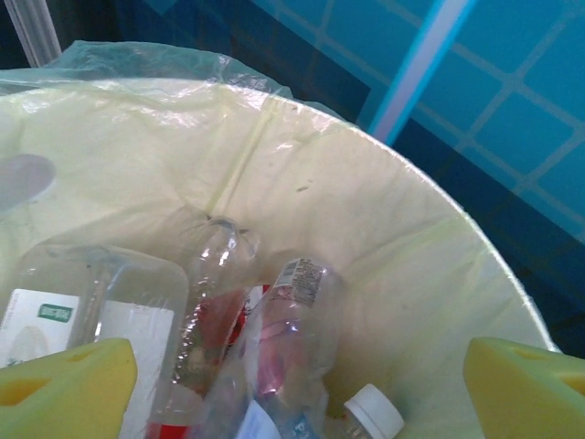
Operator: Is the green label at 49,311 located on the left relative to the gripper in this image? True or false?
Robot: true
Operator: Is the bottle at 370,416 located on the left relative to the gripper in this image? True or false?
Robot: false
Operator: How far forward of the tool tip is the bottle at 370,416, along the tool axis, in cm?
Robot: 5.6
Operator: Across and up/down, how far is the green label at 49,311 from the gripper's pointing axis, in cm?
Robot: 11.6 to the left and 3.8 down
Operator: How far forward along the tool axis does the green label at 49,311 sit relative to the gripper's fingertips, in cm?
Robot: 6.2
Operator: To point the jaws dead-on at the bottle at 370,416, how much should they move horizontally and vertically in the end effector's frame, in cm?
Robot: 3.9 to the right and 10.4 down
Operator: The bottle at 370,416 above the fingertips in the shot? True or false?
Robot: false
